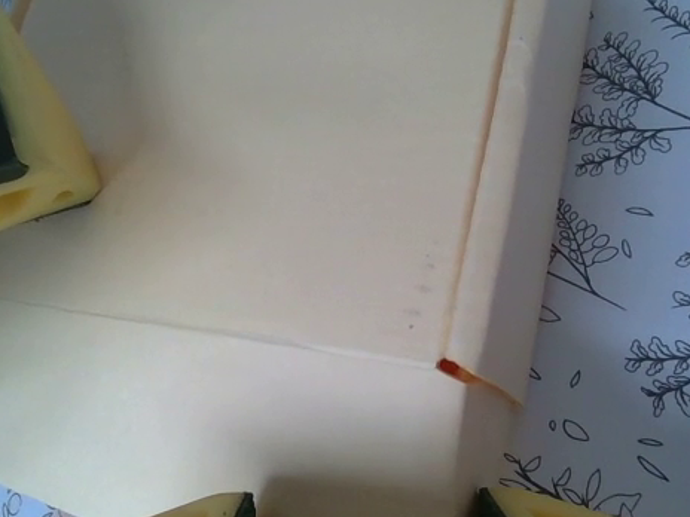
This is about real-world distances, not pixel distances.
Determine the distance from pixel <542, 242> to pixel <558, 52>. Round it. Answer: 3 centimeters
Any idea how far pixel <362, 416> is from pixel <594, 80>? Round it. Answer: 9 centimeters
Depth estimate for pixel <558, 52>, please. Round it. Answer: 11 centimeters
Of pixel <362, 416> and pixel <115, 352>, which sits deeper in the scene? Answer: pixel <115, 352>
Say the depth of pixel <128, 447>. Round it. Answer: 11 centimeters
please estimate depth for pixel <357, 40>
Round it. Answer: 11 centimeters
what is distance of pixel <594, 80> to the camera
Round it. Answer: 13 centimeters
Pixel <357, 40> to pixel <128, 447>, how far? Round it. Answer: 9 centimeters
